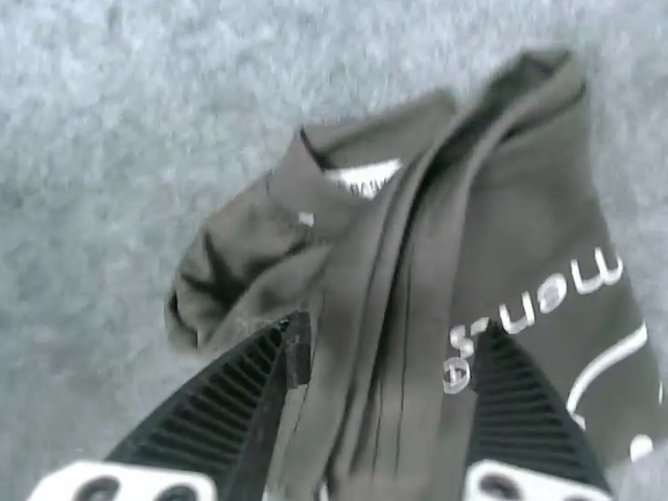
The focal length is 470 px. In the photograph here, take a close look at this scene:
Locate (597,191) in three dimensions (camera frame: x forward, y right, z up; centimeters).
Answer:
(16.6, 8.9, 2.1)

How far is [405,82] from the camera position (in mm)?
151

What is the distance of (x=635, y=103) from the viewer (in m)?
0.16

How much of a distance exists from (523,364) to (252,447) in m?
0.06

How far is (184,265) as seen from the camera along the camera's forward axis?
165mm

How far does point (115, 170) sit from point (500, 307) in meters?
0.13

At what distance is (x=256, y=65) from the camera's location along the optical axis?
0.15 metres

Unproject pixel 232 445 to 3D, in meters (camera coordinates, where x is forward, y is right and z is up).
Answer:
(0.085, -0.020, -0.035)

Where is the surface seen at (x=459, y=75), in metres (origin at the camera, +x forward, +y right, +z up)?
(0.151, 0.037, 0.056)

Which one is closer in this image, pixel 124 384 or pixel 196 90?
pixel 196 90

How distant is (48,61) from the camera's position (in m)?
0.14

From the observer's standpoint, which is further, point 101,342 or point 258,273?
point 101,342

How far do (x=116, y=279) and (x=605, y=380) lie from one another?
0.17m

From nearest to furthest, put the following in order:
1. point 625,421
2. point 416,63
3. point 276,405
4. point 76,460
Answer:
point 276,405
point 416,63
point 625,421
point 76,460

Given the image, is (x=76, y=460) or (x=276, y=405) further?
(x=76, y=460)

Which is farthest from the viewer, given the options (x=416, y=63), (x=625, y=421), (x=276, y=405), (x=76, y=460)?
(x=76, y=460)

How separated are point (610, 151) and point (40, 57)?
187mm

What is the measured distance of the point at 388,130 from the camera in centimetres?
14.7

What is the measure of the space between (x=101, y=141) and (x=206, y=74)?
41 mm

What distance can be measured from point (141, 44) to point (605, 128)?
0.15 m

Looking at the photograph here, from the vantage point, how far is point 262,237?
15.0cm

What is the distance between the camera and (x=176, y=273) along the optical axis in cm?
16.8

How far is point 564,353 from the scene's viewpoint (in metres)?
0.15
